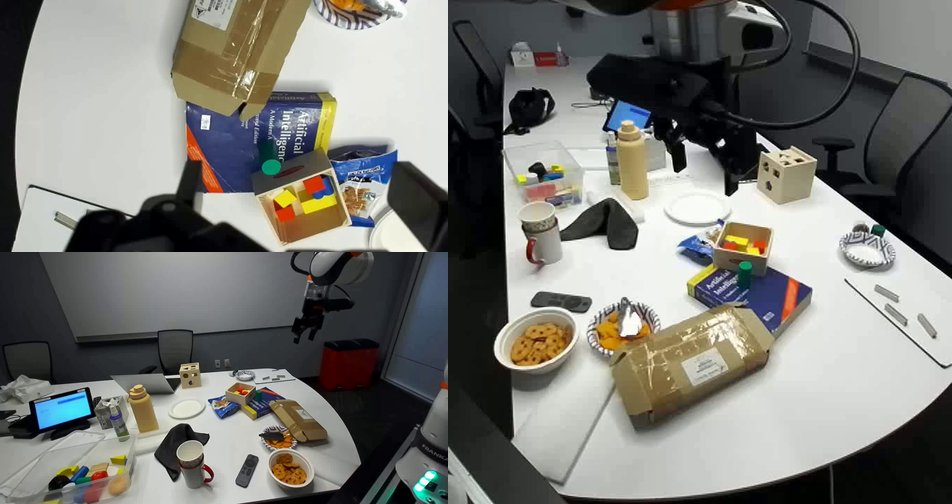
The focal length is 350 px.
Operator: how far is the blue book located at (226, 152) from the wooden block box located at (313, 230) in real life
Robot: about 8.4 in
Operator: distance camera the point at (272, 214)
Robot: about 24.3 in
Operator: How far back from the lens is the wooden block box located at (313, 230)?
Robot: about 24.3 in
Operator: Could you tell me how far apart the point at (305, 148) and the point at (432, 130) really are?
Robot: about 9.8 in
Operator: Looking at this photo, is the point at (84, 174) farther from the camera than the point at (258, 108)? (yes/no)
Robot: yes
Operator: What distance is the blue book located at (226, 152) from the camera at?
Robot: about 23.2 in
